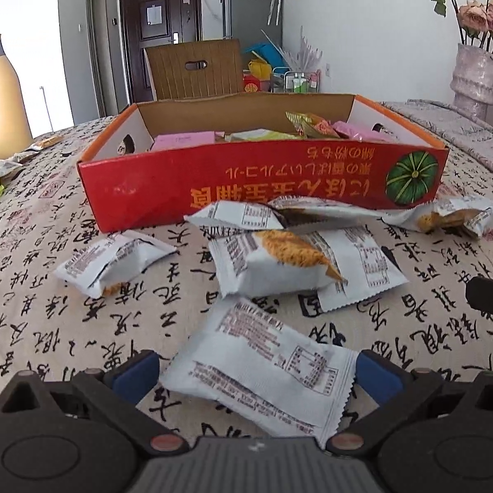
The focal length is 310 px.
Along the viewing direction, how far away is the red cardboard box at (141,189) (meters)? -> 0.222 m
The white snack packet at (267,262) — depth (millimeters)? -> 161 mm
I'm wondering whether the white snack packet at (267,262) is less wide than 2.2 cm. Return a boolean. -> false
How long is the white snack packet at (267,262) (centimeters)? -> 6.0 cm
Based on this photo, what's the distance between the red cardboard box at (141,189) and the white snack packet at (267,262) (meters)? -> 0.129 m
